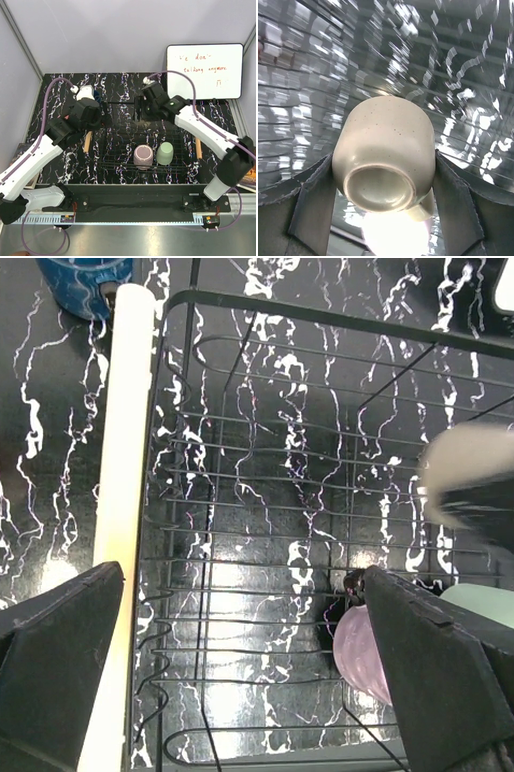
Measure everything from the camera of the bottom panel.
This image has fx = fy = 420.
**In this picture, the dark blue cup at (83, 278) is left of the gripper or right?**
left

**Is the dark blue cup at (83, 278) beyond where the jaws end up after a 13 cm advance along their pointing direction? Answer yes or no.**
yes

